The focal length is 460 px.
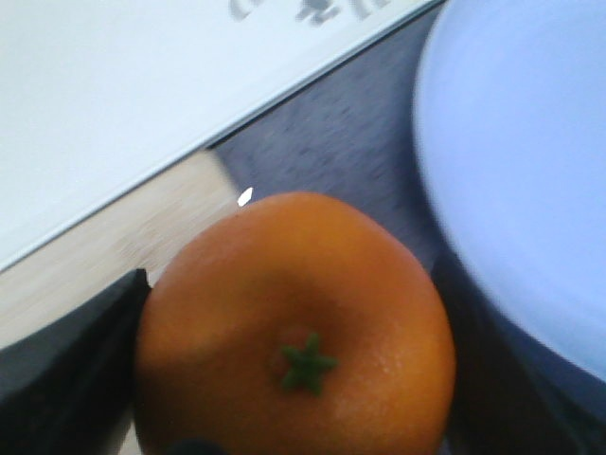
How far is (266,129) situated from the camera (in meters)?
0.226

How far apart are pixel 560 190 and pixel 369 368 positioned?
0.569ft

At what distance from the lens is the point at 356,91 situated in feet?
0.772

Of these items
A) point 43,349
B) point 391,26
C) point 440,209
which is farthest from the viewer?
point 391,26

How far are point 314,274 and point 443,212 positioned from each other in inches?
4.24

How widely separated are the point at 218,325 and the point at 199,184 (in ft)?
0.409

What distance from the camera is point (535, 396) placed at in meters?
0.073

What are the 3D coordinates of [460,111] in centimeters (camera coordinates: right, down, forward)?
(7.4, -4.5, 22.1)

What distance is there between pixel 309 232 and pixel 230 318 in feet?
0.075

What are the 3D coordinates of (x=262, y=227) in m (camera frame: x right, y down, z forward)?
(-0.008, 0.004, 0.096)

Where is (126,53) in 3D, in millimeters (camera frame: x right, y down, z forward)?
(-91, -78, 239)

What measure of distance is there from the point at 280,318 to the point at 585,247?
174 mm

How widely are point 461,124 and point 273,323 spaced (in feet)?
0.553

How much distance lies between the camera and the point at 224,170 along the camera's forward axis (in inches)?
8.26

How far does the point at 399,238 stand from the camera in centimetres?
20.9

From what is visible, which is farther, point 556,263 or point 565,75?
point 565,75

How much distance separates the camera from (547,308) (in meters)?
0.183

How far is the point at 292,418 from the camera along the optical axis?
75 mm

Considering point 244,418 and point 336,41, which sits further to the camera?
point 336,41

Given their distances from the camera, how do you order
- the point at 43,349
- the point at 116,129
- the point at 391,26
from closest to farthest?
the point at 43,349 → the point at 116,129 → the point at 391,26

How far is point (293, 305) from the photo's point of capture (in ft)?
0.277

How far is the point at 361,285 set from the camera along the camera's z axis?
0.087m

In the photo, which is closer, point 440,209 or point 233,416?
point 233,416
